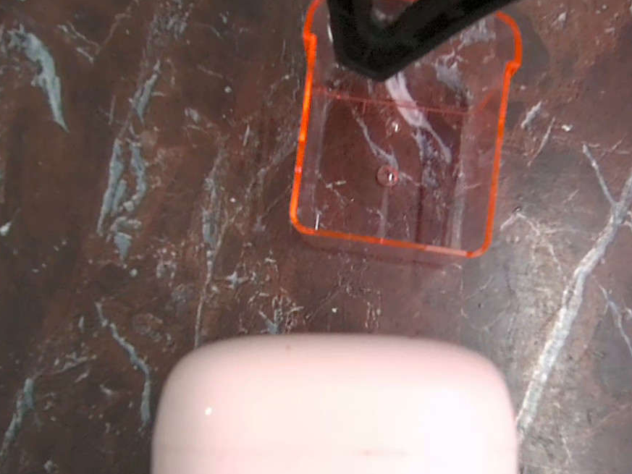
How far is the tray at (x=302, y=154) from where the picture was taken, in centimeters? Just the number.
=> 15.5
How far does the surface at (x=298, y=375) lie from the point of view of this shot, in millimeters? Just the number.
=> 70
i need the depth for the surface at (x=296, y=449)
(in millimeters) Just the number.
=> 66
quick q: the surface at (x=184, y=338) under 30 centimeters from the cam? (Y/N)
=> Y
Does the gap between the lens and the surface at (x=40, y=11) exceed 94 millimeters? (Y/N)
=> Y
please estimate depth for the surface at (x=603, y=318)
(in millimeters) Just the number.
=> 143
